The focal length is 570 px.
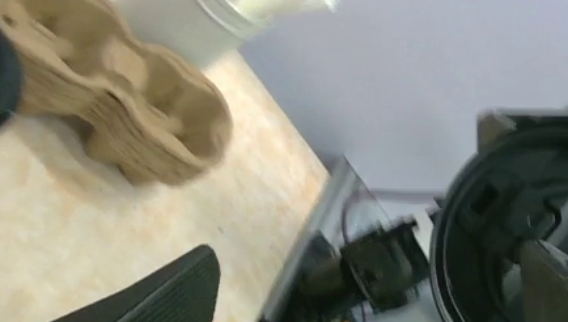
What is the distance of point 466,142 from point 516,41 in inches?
6.54

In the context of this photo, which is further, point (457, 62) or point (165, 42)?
point (457, 62)

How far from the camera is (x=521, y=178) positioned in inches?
7.72

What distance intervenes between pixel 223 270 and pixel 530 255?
458 millimetres

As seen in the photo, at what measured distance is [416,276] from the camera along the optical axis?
54.7cm

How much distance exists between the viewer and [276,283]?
621 mm

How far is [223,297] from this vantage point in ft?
1.795

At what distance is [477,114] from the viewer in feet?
2.641

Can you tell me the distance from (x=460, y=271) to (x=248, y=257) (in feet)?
1.396

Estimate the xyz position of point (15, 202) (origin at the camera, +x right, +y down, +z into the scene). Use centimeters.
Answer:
(-19.0, 3.0, 43.5)

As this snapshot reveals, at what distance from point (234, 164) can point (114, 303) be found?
1.860 ft

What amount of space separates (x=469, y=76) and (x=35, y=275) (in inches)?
23.77

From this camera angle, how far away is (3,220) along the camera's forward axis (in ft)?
1.379

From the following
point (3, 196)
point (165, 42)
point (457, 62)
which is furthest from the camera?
point (457, 62)

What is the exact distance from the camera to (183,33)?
52.4 cm

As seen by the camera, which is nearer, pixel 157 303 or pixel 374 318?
pixel 157 303

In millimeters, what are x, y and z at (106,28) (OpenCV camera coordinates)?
(-141, -107, 488)

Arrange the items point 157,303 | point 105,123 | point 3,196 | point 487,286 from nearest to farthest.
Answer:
1. point 157,303
2. point 487,286
3. point 3,196
4. point 105,123

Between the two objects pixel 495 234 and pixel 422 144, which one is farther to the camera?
pixel 422 144

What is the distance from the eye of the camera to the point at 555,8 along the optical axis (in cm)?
71.1

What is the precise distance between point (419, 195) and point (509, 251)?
0.714 m

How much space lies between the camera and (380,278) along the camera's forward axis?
55.0 centimetres

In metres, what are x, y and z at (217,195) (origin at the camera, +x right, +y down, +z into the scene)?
(-0.068, 0.037, 0.619)
